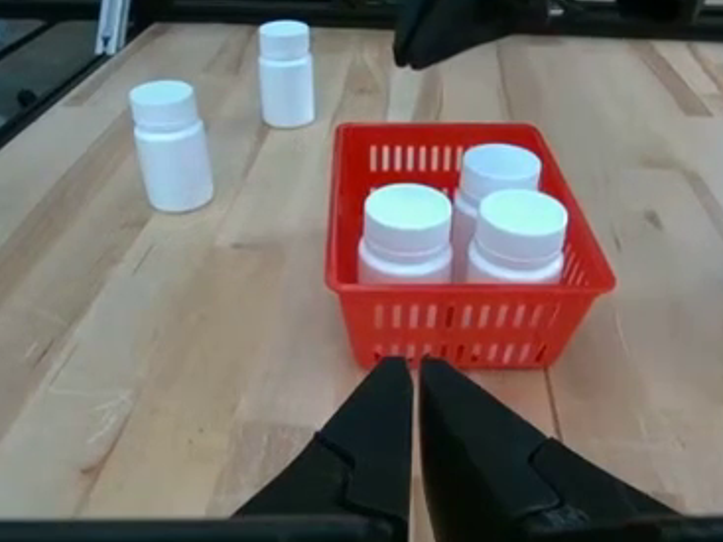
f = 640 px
Could a parallel gripper set to 20 millimeters close around the bottle located at x=170, y=140?
Nope.
How far is the red basket located at x=485, y=326 located from the cap located at x=162, y=99?
223 millimeters.
Figure out whether the red basket or the bottle located at x=170, y=140 is nearer the camera.
The red basket.
what is distance of the cap located at x=162, y=99 to the camera
357 millimeters.
